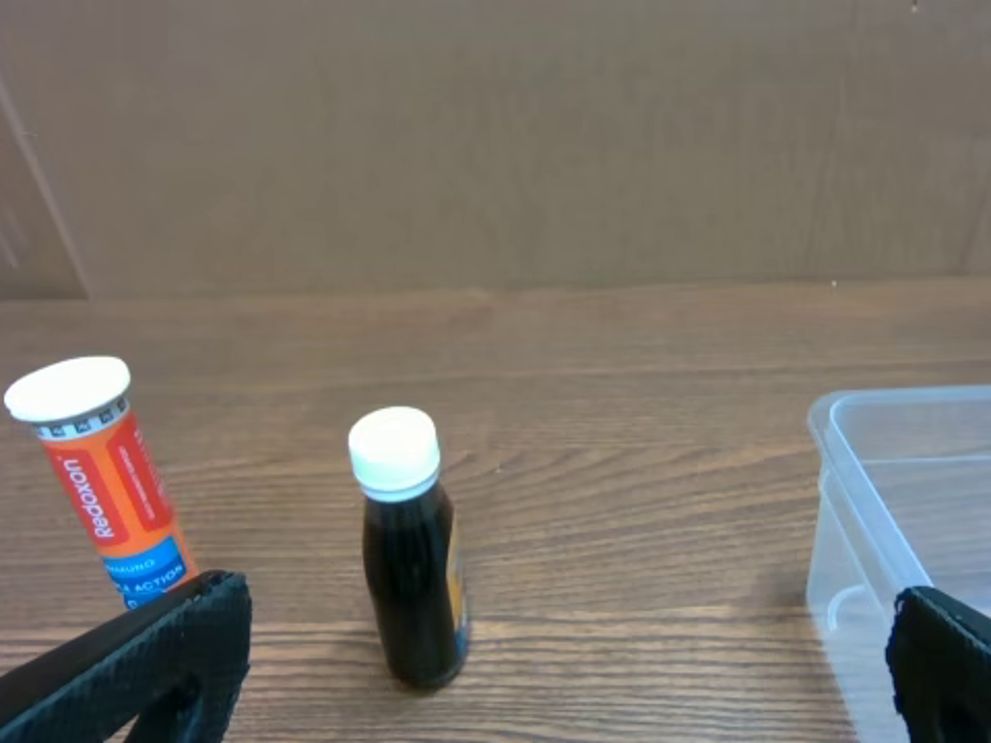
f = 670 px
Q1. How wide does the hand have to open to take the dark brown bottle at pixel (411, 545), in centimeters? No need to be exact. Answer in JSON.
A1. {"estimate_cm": 3}

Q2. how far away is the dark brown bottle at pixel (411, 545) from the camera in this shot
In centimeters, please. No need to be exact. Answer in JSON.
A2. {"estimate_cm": 23}

